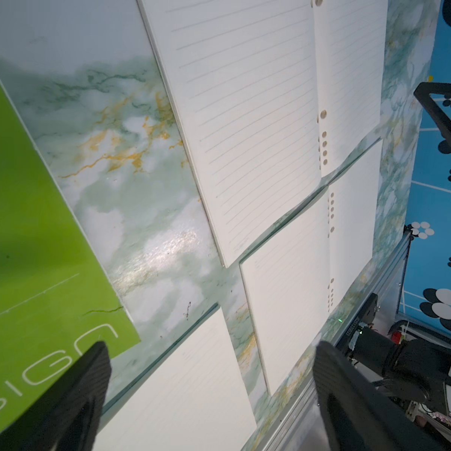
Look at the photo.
<question>How far do I shift left or right to line up with the punched page at pixel (286,270)?</question>
<answer>right: 87 millimeters</answer>
<question>left/right + up/down from the gripper's centerline to the notebook at pixel (243,68)</question>
<answer>right: 26 millimeters / up: 92 millimeters</answer>
<question>What distance is the punched page at pixel (286,270) from the camera at?</question>
<answer>273 millimeters</answer>
<question>Suppose you drive the end effector forward by 70 millimeters. Would you still come up short of the notebook at pixel (243,68)? Answer yes or no.</question>
<answer>yes</answer>
